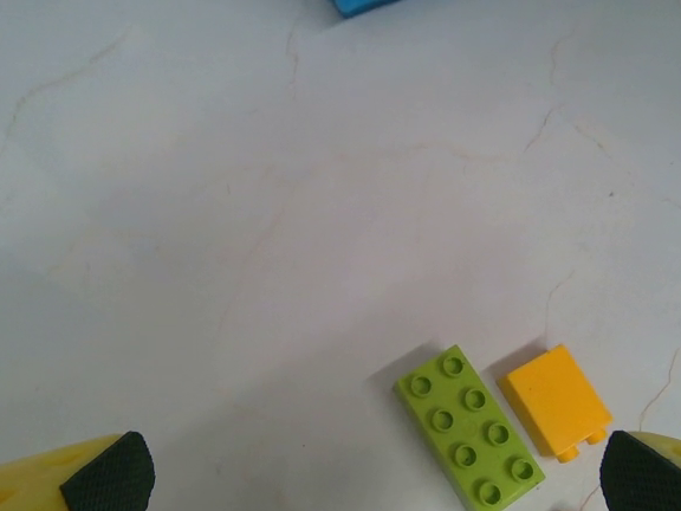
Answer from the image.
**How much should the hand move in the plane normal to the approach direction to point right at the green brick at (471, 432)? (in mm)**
Move 40 millimeters right and 63 millimeters down.

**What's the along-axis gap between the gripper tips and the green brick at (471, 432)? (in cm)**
Roughly 7.3 centimeters.

